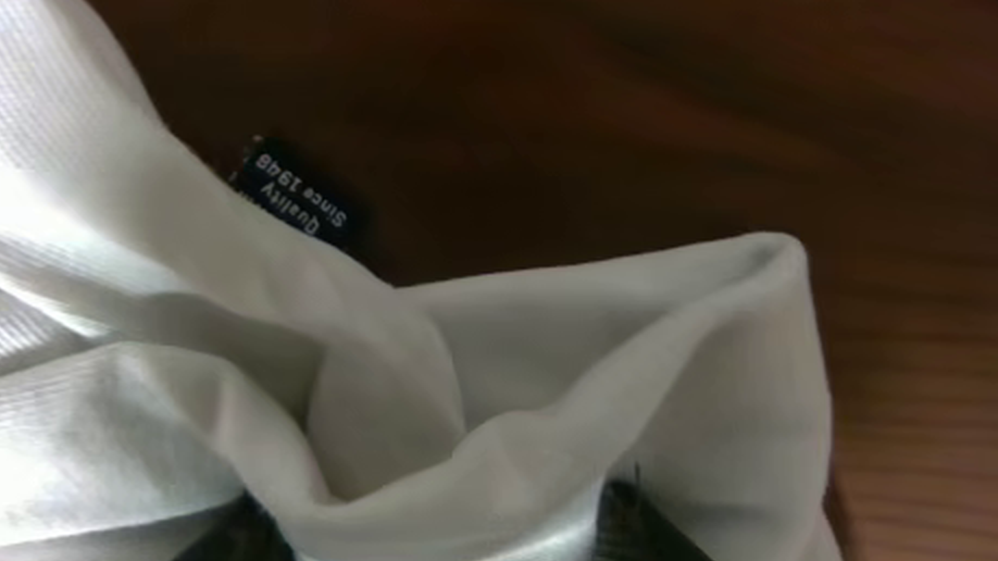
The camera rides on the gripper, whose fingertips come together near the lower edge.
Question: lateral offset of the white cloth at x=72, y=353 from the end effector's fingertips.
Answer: Left: 5 centimeters.

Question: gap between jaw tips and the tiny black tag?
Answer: Roughly 5 centimeters.

